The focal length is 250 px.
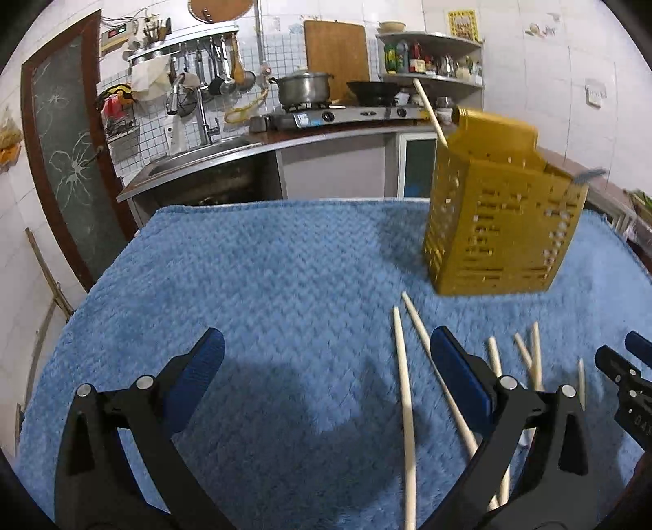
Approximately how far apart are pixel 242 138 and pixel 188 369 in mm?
1209

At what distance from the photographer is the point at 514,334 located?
169mm

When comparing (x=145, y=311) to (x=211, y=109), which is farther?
(x=211, y=109)

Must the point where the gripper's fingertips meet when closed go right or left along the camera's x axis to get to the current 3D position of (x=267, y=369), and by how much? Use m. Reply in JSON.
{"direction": "left", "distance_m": 0.044}

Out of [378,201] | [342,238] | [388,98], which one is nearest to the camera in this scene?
[342,238]

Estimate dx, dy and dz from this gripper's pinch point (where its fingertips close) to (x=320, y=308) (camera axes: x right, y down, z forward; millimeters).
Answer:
(-5, 8, 87)

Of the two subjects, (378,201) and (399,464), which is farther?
(378,201)

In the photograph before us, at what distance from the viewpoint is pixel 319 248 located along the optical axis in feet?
0.950

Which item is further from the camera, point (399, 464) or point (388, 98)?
point (388, 98)

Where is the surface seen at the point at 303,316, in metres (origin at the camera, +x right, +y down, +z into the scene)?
(-0.019, 0.049, 0.211)

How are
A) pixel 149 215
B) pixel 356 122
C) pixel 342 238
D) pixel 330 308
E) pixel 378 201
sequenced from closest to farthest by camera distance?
pixel 330 308
pixel 342 238
pixel 378 201
pixel 149 215
pixel 356 122

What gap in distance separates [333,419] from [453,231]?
0.538ft

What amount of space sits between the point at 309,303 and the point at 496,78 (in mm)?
1875

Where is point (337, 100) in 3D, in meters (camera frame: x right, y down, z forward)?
(0.073, -0.985, 1.333)

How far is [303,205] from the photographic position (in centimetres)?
37.7

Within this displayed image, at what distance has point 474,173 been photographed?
14.6 cm

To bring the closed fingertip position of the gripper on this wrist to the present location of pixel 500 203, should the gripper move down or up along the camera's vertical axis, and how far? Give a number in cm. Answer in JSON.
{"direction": "up", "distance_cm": 7.8}

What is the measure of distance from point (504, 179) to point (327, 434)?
213 millimetres

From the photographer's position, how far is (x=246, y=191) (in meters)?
0.970

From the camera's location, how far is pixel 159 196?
779 mm

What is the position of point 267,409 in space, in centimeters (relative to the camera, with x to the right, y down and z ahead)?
(-4.0, 10.2, 14.6)

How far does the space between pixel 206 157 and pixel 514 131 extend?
34.76 inches

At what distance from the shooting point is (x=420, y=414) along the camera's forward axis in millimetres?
135

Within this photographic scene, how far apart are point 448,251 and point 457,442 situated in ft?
0.489

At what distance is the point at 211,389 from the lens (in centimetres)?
15.6

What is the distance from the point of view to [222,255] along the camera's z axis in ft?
0.950

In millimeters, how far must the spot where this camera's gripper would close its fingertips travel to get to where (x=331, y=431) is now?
74
